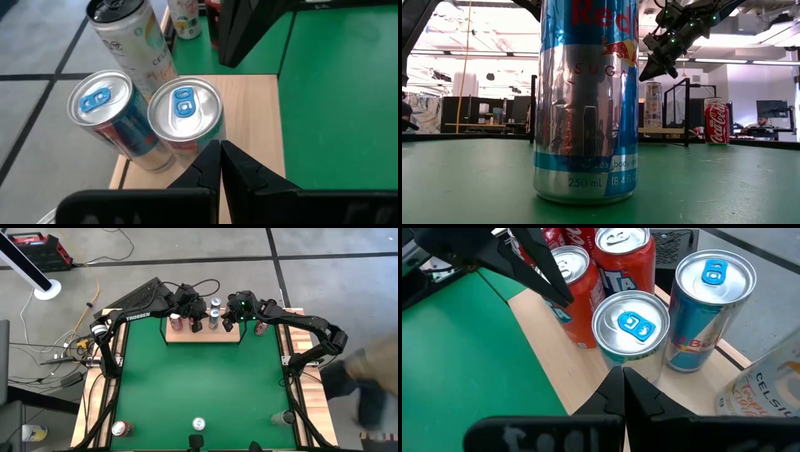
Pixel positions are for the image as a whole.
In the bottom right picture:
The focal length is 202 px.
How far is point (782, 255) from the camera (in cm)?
128.0
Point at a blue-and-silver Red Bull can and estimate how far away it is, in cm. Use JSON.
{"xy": [711, 309], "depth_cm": 13.6}
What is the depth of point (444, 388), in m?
0.353
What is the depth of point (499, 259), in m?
0.129
